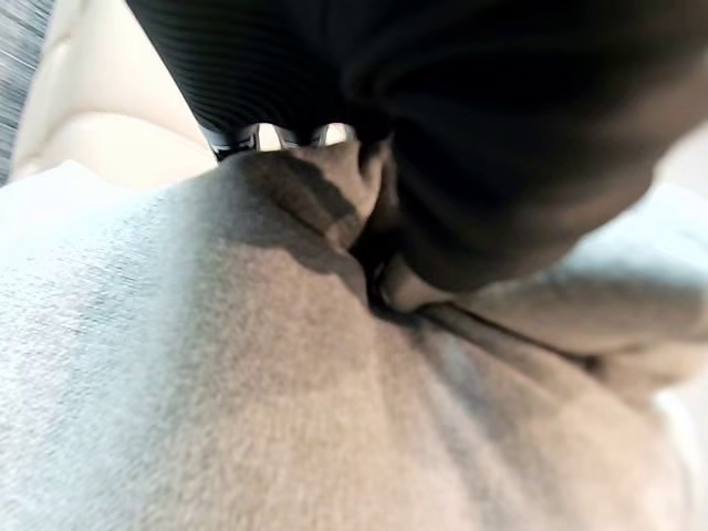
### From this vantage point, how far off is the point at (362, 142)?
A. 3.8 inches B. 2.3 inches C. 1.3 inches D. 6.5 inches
A. 3.8 inches

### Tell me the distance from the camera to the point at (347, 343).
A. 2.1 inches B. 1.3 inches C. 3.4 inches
C. 3.4 inches

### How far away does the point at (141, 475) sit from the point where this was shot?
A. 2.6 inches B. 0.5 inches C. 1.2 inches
A. 2.6 inches

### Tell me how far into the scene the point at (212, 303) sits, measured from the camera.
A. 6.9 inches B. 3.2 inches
B. 3.2 inches

